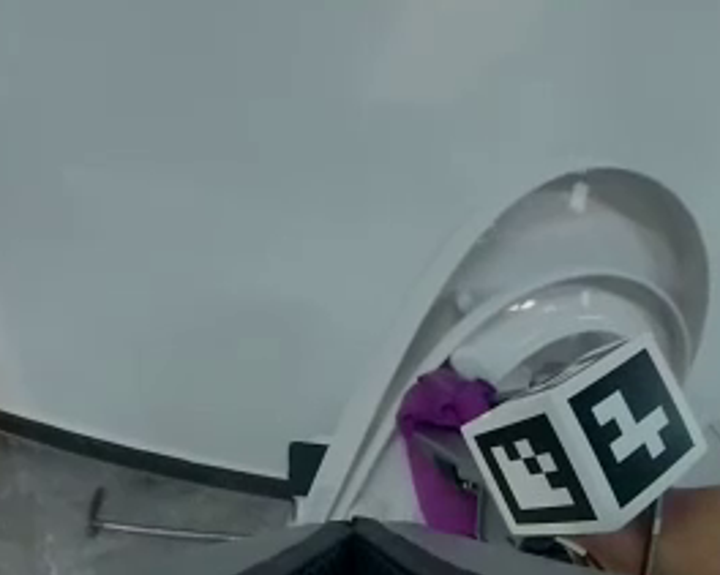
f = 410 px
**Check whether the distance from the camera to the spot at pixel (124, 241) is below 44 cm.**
No

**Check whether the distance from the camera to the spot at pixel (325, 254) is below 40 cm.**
No

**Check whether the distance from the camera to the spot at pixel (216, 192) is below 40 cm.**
No

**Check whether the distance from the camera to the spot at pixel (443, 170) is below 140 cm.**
Yes

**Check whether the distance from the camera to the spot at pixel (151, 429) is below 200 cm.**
Yes

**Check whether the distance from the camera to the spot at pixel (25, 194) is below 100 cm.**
Yes

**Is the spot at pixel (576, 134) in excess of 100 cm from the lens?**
No

